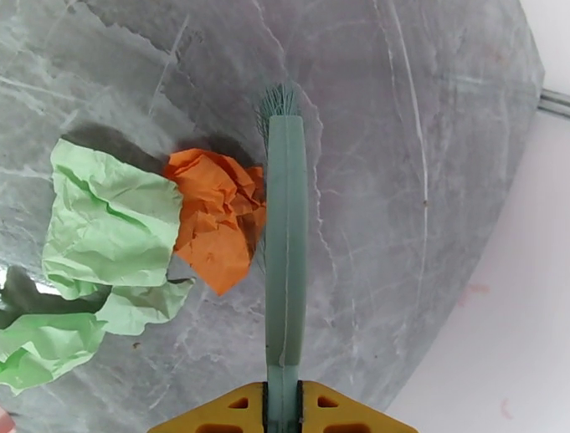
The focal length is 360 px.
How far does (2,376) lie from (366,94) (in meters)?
0.27

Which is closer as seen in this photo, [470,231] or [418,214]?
[418,214]

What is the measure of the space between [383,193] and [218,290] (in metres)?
0.14

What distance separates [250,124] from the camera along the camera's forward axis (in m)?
0.18

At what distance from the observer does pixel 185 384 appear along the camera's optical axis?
0.21 meters

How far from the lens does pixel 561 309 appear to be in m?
0.36

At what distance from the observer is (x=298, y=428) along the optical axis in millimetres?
72

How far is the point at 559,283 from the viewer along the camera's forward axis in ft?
1.23

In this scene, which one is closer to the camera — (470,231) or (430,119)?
(430,119)

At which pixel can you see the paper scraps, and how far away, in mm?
(111, 216), 131 mm

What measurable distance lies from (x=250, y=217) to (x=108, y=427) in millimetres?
184

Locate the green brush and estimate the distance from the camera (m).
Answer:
(285, 241), 0.078 m

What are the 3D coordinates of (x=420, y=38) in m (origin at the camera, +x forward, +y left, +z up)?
(0.223, -0.101, 0.132)

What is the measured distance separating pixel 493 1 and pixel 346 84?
0.24 meters

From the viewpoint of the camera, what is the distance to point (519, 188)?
455mm

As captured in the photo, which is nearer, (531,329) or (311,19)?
(311,19)

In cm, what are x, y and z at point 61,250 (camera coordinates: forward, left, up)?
(12.1, 9.0, -1.3)

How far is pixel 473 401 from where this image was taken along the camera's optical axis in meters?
0.41

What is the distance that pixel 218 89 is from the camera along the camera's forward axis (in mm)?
162
